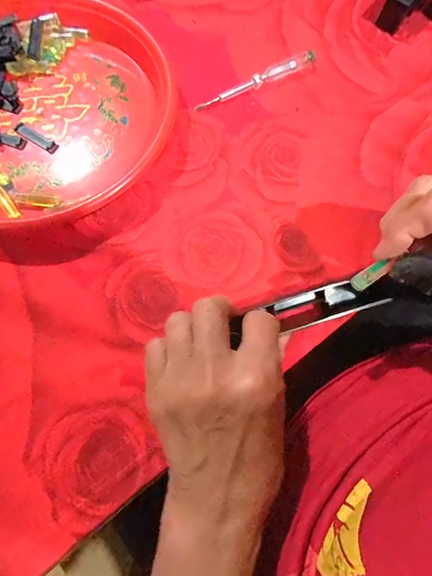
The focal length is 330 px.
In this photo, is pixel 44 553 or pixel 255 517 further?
pixel 44 553

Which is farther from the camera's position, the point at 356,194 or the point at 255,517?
the point at 356,194

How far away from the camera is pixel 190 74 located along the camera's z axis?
1.087 ft

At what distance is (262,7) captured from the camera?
0.360 metres

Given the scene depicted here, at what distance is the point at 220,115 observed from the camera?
0.317 metres

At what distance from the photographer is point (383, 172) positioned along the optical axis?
1.001 ft

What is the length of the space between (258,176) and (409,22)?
266 mm

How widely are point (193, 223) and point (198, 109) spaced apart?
0.124 metres

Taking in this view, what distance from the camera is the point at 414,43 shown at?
1.172ft

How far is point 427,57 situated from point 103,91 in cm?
34.0

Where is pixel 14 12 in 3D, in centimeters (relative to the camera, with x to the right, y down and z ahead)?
(-19.7, -26.9, 32.2)

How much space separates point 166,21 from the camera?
0.352m

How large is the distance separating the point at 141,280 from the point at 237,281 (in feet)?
0.258

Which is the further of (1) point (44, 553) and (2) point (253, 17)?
(2) point (253, 17)

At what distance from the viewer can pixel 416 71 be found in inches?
13.53

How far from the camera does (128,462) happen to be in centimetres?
22.8

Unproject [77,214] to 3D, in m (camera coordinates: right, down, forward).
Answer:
(-0.117, -0.062, 0.279)

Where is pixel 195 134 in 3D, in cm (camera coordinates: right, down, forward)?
(-2.0, -14.5, 31.0)

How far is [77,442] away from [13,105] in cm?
30.6

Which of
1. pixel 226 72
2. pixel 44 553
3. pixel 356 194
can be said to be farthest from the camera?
pixel 226 72

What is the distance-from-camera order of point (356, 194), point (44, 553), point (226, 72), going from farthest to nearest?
point (226, 72) → point (356, 194) → point (44, 553)

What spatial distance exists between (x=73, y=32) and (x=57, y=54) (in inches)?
1.12

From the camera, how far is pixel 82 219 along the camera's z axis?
27.9 cm
